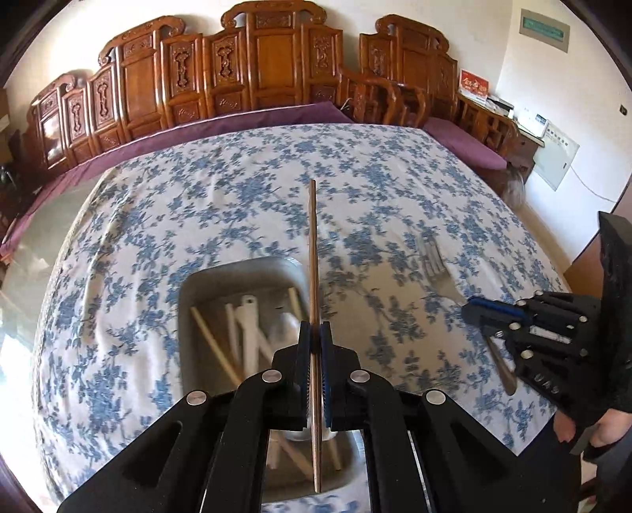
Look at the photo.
In terms of distance from the camera, does the spot at pixel (474, 111) exceed the spot at pixel (450, 248)? (Y/N) Answer: Y.
How far is it from the spot at pixel (114, 264) over to the spot at pixel (474, 111), in centimetres? A rough figure will do. Answer: 175 centimeters.
what depth is the spot at pixel (344, 97) at
Give it in centimetres. A rough figure will do. Answer: 99 centimeters.
Checking: how far is the spot at pixel (114, 264) from my camera right now, in centimetres? A rough figure will do. Answer: 28 centimeters.
between the spot at pixel (408, 173) and the spot at pixel (450, 270) which is further from camera Answer: The spot at pixel (408, 173).
The spot at pixel (450, 248) to the spot at pixel (408, 173), how far, in centimetres? A rough figure will do. Answer: 21 centimeters.
How far does the camera sit from the spot at pixel (257, 251), in centimetres? A rough figure will do. Answer: 30 centimeters.
Find the distance between the spot at pixel (450, 270) and the spot at pixel (257, 251). Give it in centimetres. A rough figure will do. Answer: 26 centimeters.
